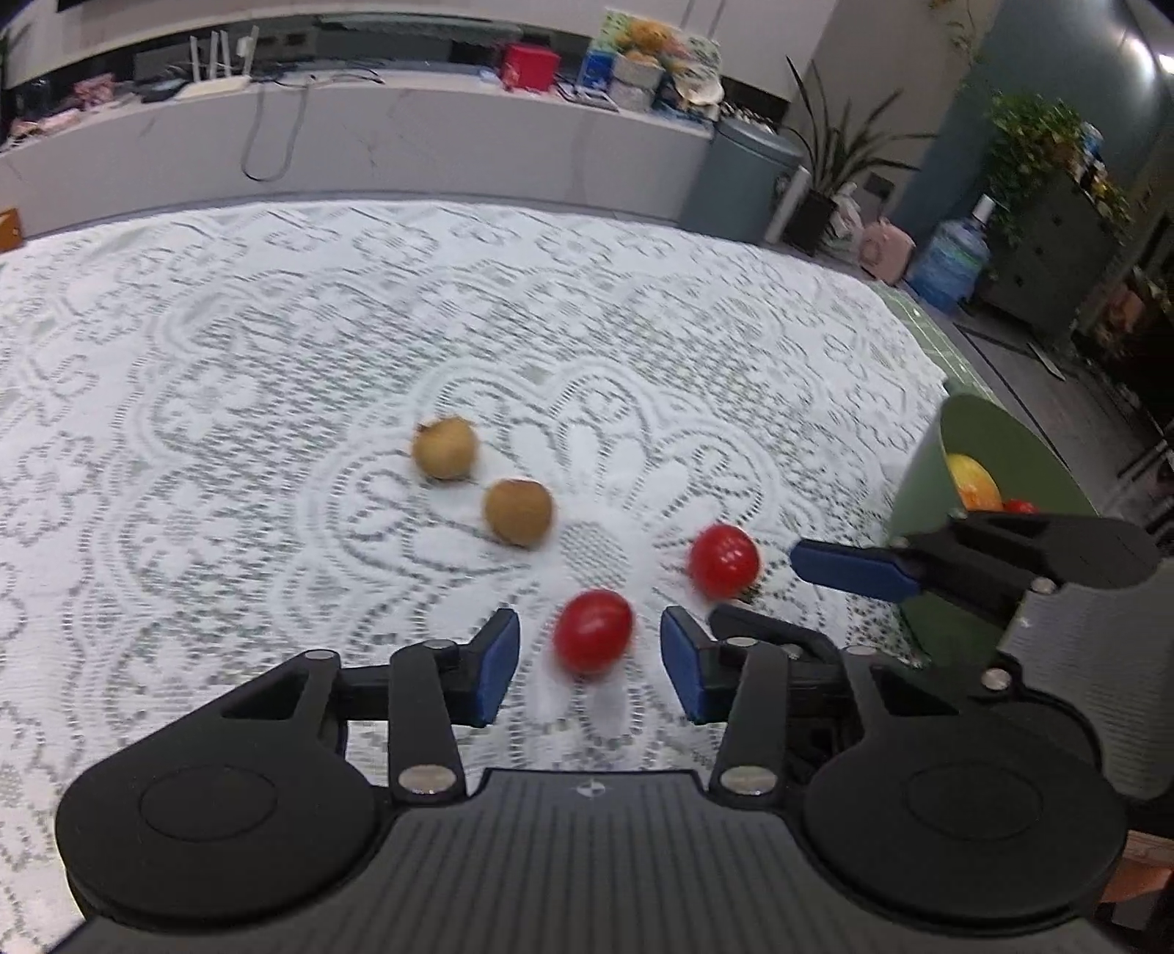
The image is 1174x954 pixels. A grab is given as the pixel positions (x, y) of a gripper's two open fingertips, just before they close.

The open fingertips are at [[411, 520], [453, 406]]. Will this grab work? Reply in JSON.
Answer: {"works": true}

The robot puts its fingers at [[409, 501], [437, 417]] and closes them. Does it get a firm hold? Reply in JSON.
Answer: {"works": true}

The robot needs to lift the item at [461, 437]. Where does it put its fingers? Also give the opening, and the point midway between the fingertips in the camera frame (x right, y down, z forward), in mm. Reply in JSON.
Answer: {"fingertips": [[397, 442], [492, 476]], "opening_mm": 46, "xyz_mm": [-63, -13, 231]}

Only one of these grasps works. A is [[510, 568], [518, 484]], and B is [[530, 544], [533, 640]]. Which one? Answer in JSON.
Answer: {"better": "A", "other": "finger_hits_object"}

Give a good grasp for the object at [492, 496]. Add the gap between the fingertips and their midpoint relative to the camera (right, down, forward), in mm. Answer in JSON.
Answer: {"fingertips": [[461, 517], [566, 528]], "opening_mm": 43, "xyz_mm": [-31, 13, 221]}

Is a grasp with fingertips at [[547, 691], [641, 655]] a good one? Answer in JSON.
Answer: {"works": true}

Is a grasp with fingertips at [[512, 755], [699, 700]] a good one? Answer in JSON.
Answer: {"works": false, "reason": "misses"}

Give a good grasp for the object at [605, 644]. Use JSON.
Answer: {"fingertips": [[529, 608], [638, 681]]}

